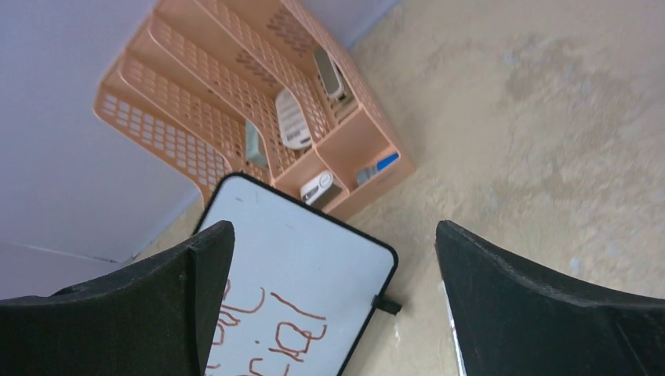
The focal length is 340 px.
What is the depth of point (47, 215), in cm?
73.0
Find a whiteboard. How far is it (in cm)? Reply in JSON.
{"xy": [312, 269], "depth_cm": 36.1}
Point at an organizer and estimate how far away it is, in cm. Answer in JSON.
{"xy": [216, 52], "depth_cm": 56.5}
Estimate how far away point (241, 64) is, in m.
0.594
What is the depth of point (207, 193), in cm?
59.5
